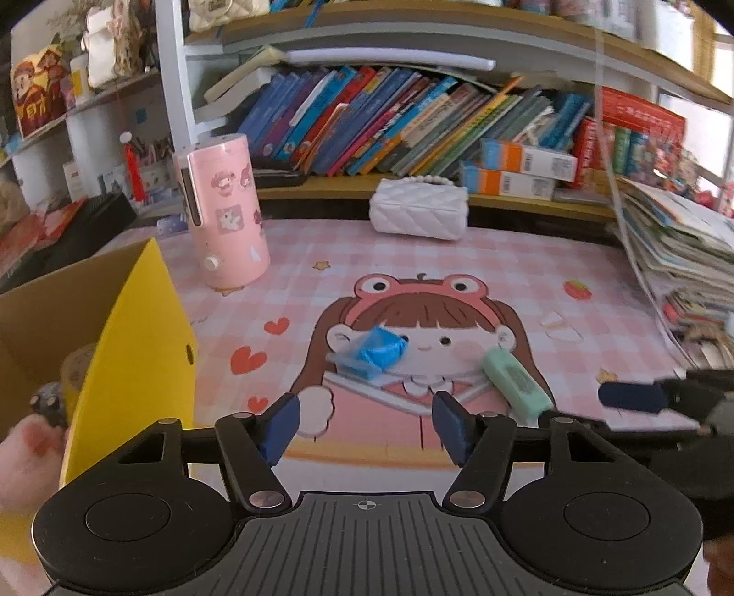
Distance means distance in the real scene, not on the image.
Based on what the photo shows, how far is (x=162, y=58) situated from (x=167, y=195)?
330mm

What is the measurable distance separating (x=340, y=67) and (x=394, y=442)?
0.525m

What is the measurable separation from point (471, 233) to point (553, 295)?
0.155 meters

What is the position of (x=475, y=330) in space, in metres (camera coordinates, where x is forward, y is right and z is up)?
(0.302, 0.096, -0.013)

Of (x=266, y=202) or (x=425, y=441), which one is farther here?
(x=266, y=202)

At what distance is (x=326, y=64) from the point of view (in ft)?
1.397

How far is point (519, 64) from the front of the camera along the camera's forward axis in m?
0.430

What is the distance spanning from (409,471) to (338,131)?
0.497m

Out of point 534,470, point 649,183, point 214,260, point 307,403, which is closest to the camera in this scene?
point 534,470

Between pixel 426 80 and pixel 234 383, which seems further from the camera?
pixel 426 80

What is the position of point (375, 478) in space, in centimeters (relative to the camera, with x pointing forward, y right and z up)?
(19.9, 0.4, -10.3)

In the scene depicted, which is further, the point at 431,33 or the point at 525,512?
the point at 431,33

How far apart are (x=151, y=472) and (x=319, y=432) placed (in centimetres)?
17.3

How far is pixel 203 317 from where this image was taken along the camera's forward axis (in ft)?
1.080

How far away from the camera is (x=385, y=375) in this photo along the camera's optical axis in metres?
0.265

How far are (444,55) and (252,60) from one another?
0.296 meters

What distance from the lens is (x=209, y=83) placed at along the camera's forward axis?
47.0 centimetres

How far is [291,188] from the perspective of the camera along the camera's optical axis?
1.677ft

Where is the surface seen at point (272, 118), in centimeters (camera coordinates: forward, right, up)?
(48.9, -16.2, 33.0)

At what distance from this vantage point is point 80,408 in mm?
100

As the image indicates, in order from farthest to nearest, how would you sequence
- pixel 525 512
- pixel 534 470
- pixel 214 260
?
pixel 214 260 → pixel 534 470 → pixel 525 512

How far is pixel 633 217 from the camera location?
1.127 feet

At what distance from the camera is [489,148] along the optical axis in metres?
0.427
